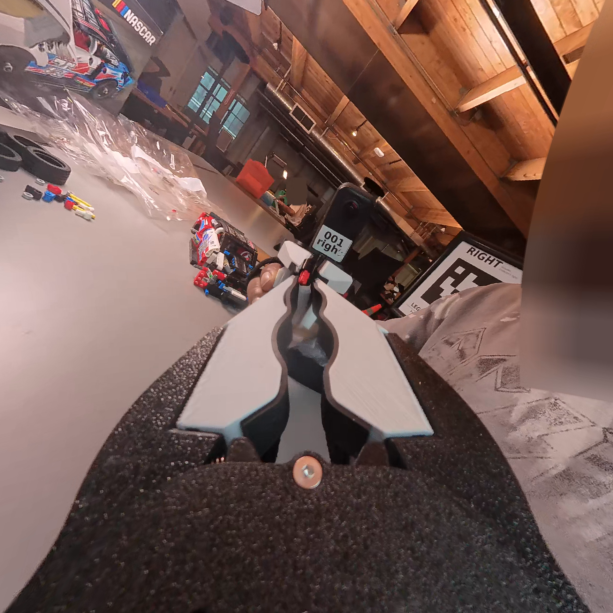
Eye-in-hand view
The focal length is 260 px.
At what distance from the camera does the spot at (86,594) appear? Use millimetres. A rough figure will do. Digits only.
38

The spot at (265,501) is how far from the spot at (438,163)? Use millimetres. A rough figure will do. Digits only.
5071

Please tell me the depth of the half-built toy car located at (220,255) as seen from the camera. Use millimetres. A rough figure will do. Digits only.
424

